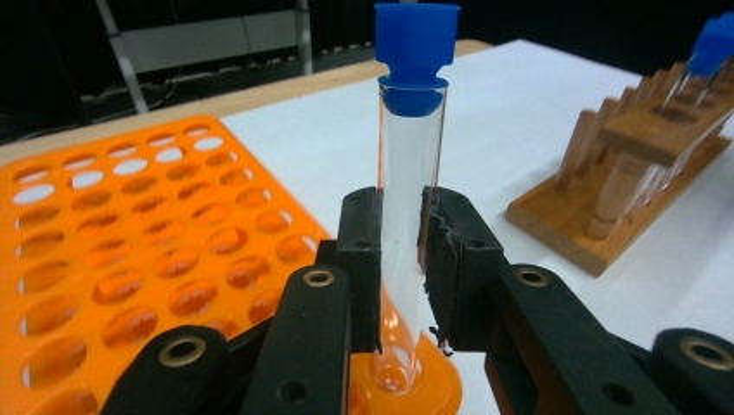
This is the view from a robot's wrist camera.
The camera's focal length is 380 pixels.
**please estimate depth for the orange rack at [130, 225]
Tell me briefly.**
Estimated at 0.175 m.

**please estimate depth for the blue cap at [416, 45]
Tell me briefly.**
Estimated at 0.059 m.

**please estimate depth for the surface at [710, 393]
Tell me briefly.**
Estimated at 0.049 m.

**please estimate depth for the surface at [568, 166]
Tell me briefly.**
Estimated at 0.257 m.

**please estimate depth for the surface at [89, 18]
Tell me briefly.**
Estimated at 1.620 m.

